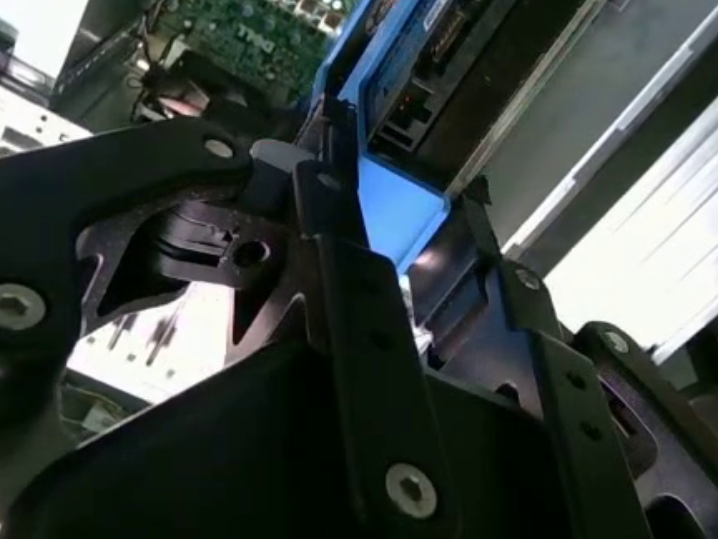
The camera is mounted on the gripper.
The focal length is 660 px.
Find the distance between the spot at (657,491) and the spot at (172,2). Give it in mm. That's roughly 407 mm.
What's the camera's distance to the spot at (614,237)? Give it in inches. About 20.9 in.
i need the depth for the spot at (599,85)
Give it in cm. It's roughly 35.7 cm from the lens.
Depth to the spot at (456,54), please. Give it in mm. Close to 138 mm.
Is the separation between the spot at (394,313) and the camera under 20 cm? Yes
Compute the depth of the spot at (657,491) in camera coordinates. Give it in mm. That's 105 mm.
